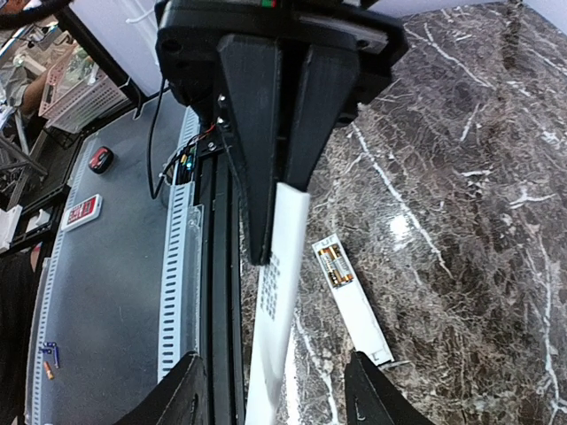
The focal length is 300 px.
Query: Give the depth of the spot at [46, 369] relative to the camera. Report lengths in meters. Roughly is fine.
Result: ~0.41 m
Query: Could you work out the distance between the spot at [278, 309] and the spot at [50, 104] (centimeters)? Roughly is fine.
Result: ~98 cm
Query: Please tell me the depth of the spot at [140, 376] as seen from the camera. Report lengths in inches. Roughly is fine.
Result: ~14 in
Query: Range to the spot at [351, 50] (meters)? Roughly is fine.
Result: ~0.09 m
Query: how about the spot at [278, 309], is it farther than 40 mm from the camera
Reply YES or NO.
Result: YES
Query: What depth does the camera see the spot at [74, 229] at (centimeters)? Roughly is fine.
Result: ~57 cm
